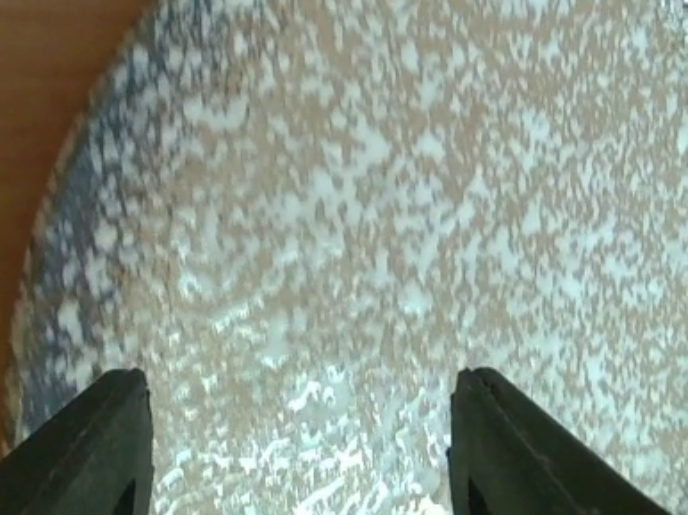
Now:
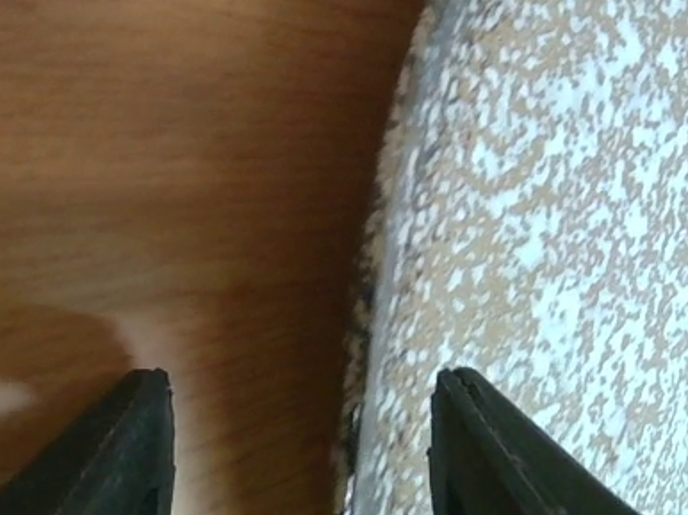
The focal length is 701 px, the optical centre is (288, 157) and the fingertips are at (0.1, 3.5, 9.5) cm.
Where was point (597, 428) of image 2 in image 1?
[403, 491]
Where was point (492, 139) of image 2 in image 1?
[201, 264]
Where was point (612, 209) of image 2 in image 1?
[378, 295]
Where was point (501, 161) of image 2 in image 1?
[218, 280]
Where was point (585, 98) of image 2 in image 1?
[319, 205]
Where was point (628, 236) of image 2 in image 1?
[406, 314]
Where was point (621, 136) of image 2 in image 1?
[377, 227]
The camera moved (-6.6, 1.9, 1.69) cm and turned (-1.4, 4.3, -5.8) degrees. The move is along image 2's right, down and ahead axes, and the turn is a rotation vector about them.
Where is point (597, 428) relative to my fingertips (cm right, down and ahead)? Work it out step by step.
Same point in image 1: (403, 491)
Lens distortion: small
With the camera's turn undone = (403, 491) rotated by (1.4, -4.3, 5.8) degrees = (316, 475)
Disparity in x = 316 − 597 = -281 px
Pixels from centre = 316 − 288 = 28 px
Depth = (focal length × move right − pixels from centre × move ahead) ÷ disparity = (701 × (-6.6) − 28 × 1.69) ÷ (-281) = (-4626.6 − 47.32) ÷ (-281) = -4673.92 ÷ (-281) = 16.6 cm
Right of the camera ≈ 7.5 cm
Down from the camera ≈ 6.6 cm
Offset = (right, down, depth) − fingertips = (7.5, 6.6, 16.6) − (0.1, 3.5, 9.5) = (7.4, 3.1, 7.1) cm
Between the fingers? no
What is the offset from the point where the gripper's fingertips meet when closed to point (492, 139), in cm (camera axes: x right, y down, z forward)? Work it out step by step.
Same point in image 1: (201, 264)
Lens distortion: small
With the camera's turn undone = (201, 264) rotated by (1.4, -4.3, 5.8) degrees = (138, 236)
Disparity in x = 138 − 492 = -354 px
Pixels from centre = 138 − 288 = -150 px
Depth = (focal length × move right − pixels from centre × move ahead) ÷ disparity = (701 × (-6.6) − (-150) × 1.69) ÷ (-354) = (-4626.6 − (-253.5)) ÷ (-354) = -4373.1 ÷ (-354) = 12.4 cm
Right of the camera = (x − centre x) × depth ÷ focal length = (492 − 288) × 12.4 ÷ 701 = 3.6 cm
Down from the camera = (y − centre y) × depth ÷ focal length = (139 − 157) × 12.4 ÷ 701 = -0.3 cm
Offset = (right, down, depth) − fingertips = (3.6, -0.3, 12.4) − (0.1, 3.5, 9.5) = (3.5, -3.8, 2.9) cm
Between the fingers? no
